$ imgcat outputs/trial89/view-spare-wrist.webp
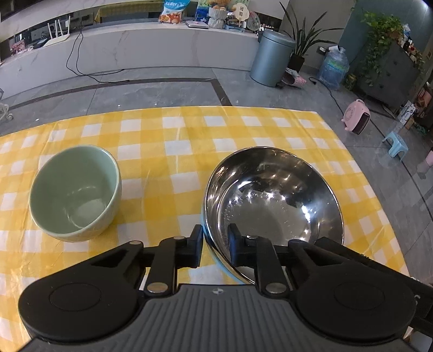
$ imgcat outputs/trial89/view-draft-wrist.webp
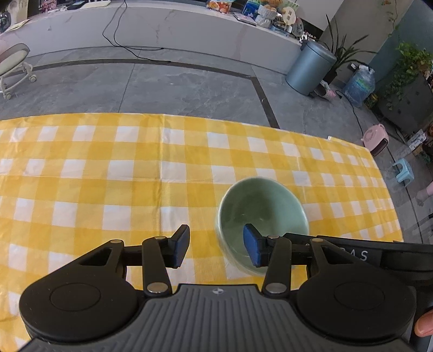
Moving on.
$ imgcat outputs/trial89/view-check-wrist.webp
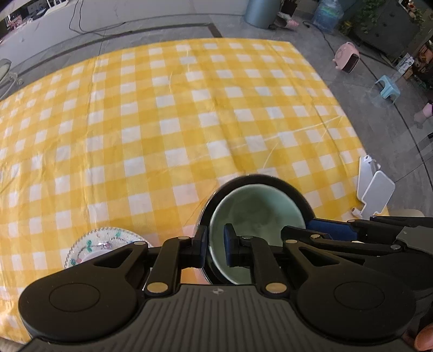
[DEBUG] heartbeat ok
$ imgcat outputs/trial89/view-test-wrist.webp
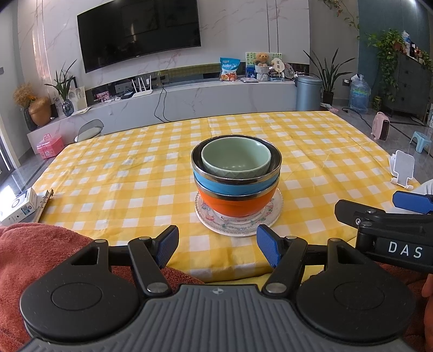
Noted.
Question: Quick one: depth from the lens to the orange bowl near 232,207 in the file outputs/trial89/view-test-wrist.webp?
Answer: Approx. 0.257 meters.

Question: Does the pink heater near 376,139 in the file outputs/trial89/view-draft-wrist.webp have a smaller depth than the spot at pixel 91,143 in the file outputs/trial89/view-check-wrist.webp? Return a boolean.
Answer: False

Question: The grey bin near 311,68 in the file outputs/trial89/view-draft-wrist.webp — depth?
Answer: Approx. 1.151 meters.

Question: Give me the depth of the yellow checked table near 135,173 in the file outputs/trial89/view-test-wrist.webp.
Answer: Approx. 0.463 meters.

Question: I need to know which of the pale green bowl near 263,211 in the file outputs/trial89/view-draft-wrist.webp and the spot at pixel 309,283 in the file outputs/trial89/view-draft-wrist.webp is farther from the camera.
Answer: The pale green bowl near 263,211 in the file outputs/trial89/view-draft-wrist.webp.

